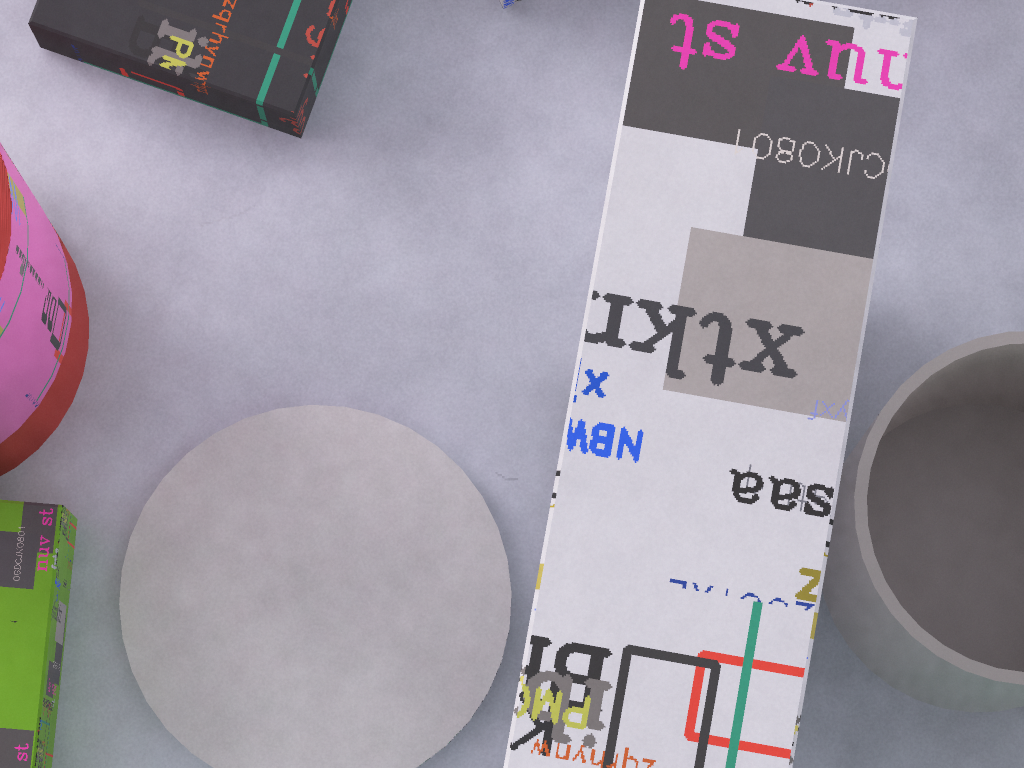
Input: how about point (247, 168), is it farther than 2 metres from the camera
Options: No | Yes
Output: No
Input: What's the distance from my viewpoint to point (346, 698)?
Options: 0.325 metres | 0.556 metres | 0.952 metres
Output: 0.952 metres
Input: Is point (771, 665) nearer to the camera than the coaster at pixel (315, 594), or the other way round?
Options: the coaster at pixel (315, 594) | point (771, 665)
Output: point (771, 665)
Input: Point (322, 602) — depth?
Options: 1.669 metres | 0.956 metres | 2.914 metres | 0.547 metres
Output: 0.956 metres
Input: Tell me if point (998, 497) is nearer to the camera than 0.41 metres.
Options: Yes | No
Output: No
Input: how far is the coaster at pixel (315, 594) from point (275, 463) in real life
Options: 0.025 metres | 0.018 metres | 0.036 metres
Output: 0.036 metres
Input: What's the range from the camera to point (275, 463)?
Options: 0.652 metres | 0.961 metres
Output: 0.961 metres
Input: camera to point (826, 629) distance pls
Options: 0.959 metres | 1.971 metres
Output: 0.959 metres
